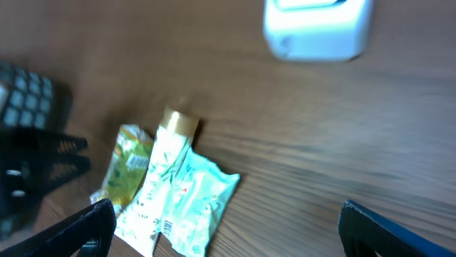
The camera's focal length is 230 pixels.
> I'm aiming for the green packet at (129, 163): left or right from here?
In the photo, the green packet at (129, 163) is found to the left of the gripper.
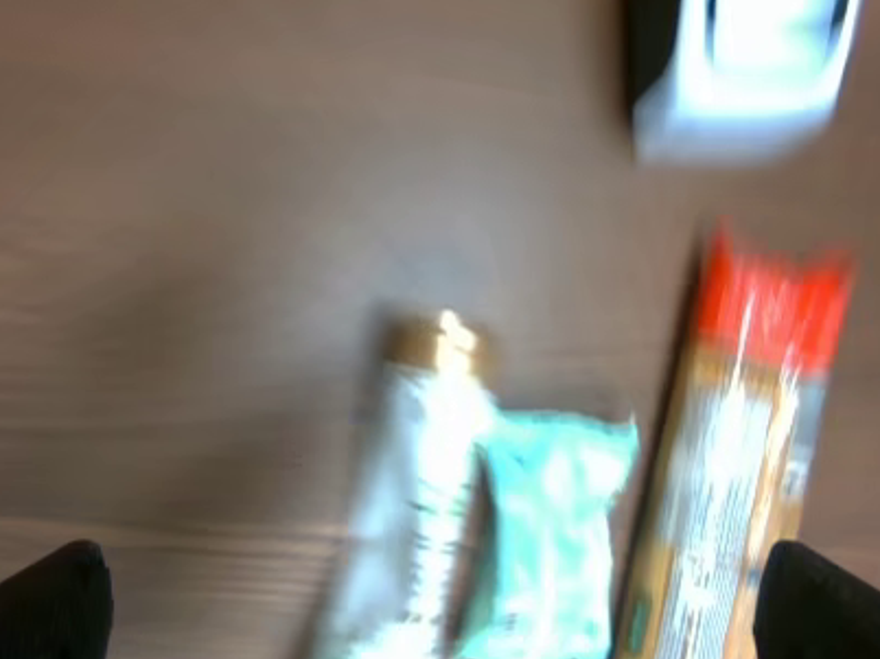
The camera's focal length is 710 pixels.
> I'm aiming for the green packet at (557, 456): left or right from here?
In the photo, the green packet at (557, 456) is found to the right of the gripper.
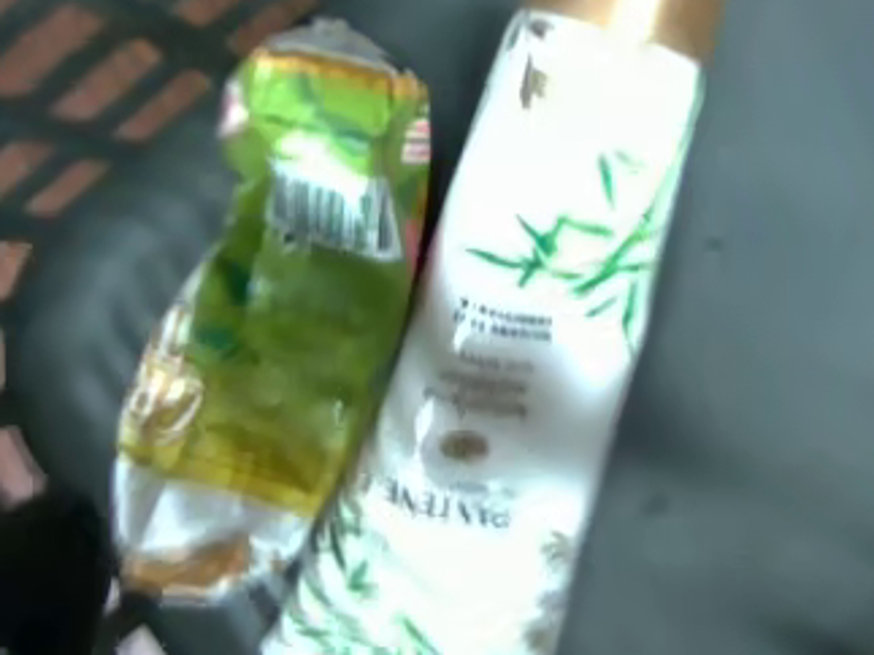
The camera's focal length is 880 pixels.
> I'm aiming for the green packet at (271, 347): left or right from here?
In the photo, the green packet at (271, 347) is found to the left of the gripper.
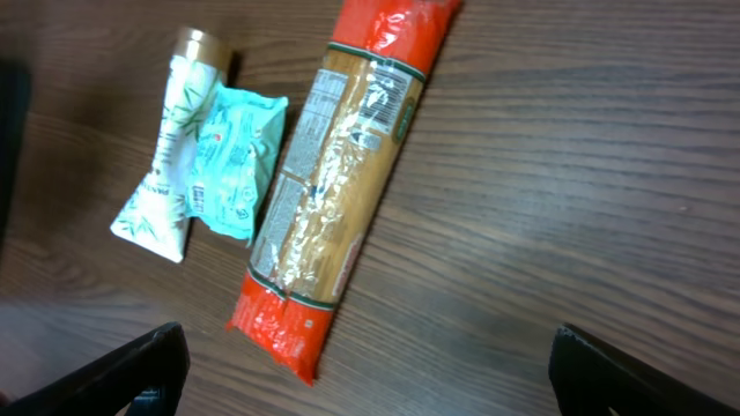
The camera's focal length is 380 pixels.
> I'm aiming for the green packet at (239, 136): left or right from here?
In the photo, the green packet at (239, 136) is found to the left of the gripper.
